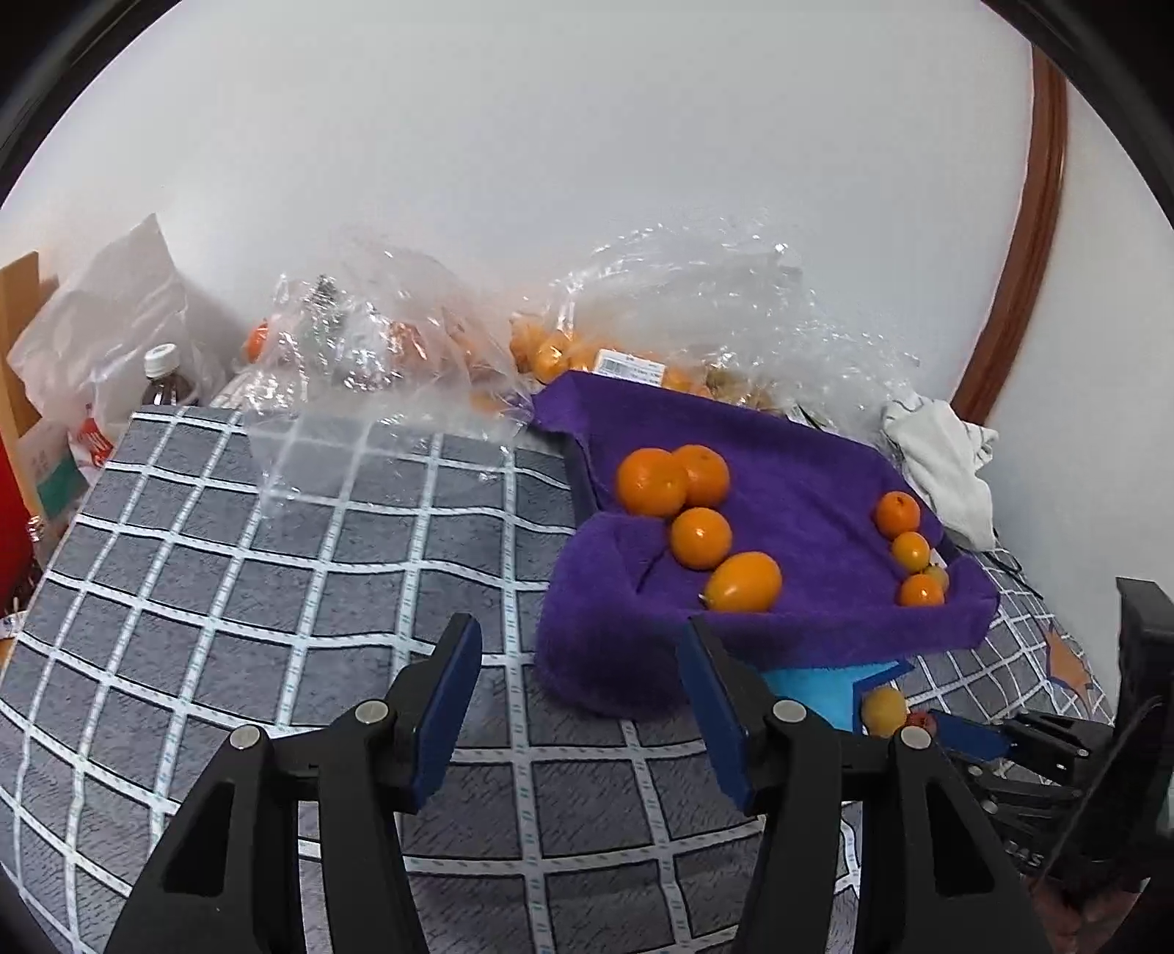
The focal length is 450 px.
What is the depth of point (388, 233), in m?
0.350
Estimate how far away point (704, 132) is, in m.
0.325
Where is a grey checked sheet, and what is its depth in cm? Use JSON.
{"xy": [315, 621], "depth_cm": 15.1}
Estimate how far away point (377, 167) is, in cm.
30.4
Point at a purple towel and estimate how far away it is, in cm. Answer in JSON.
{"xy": [805, 492], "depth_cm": 32.6}
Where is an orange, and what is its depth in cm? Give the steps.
Pixel: (698, 534)
Endpoints: (700, 507), (700, 569)
Apparent size = 569 - 507 = 62 px
Physical size: about 3.1 cm
Distance from the camera = focal length * physical size / apparent size = 450 * 3.1 / 62 = 22.5 cm
